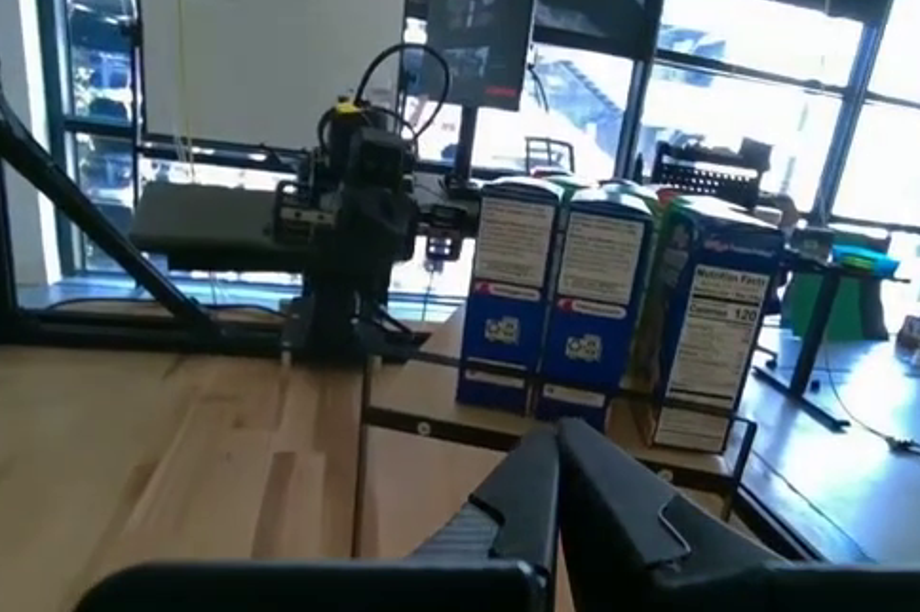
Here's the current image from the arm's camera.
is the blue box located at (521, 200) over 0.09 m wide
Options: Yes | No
No
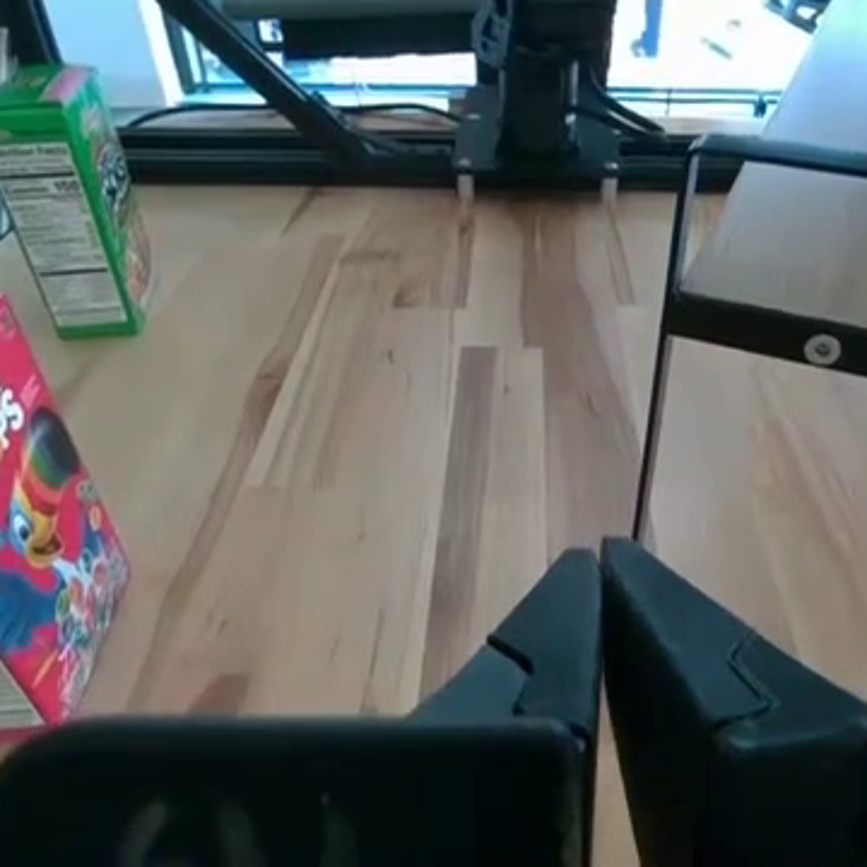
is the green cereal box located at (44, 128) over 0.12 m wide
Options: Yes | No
No
